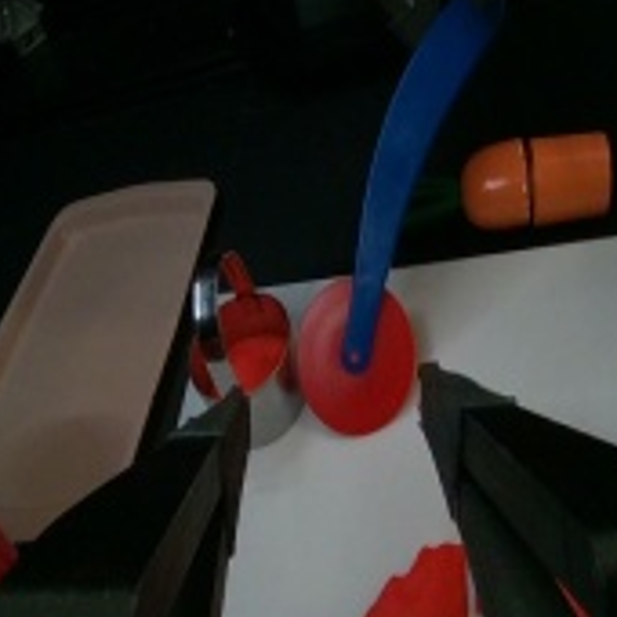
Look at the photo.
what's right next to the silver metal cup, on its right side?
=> A red disc with a blue handle is next to the cup.
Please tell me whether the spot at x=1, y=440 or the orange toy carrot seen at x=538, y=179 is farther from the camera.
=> The spot at x=1, y=440, it's more distant.
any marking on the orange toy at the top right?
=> a dark line across it
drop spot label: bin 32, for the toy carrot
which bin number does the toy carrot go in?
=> bin 32
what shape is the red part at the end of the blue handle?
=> a round, flat disc
